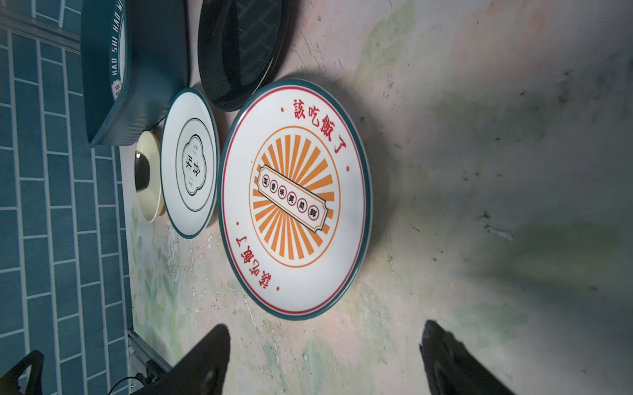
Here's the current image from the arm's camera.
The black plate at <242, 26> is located eleven inches from the end effector's fingertips.
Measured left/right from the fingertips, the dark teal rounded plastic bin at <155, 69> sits eight inches to the left.
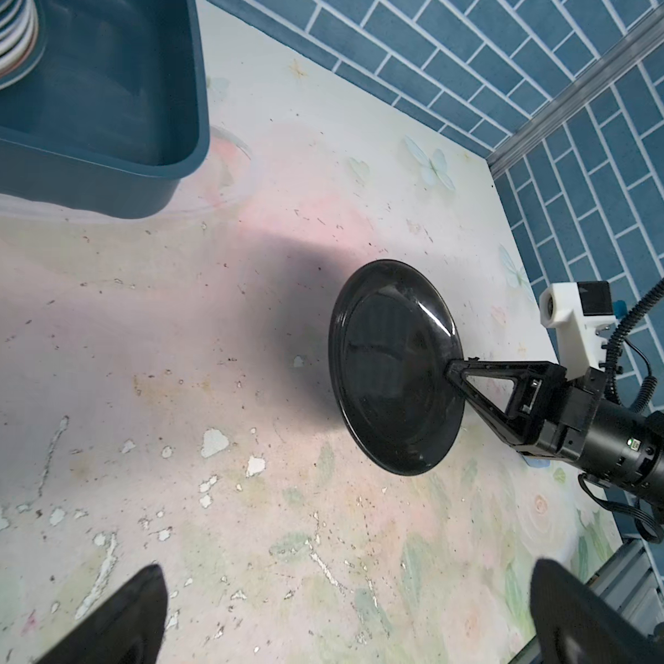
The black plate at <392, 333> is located eight inches from the end effector's fingertips.
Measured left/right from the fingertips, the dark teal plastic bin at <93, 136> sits seven inches to the left.
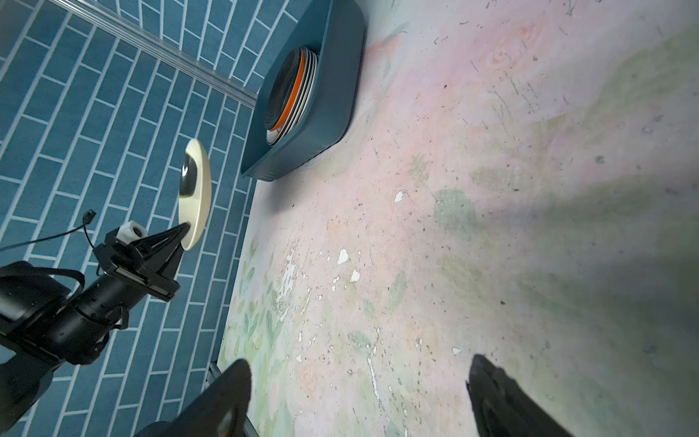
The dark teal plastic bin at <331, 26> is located fifteen inches from the end effector's fingertips.
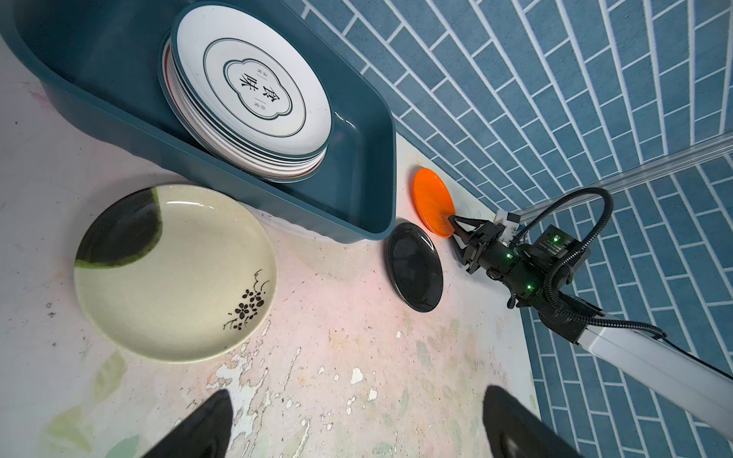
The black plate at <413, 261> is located fifteen inches from the end effector's fingertips.
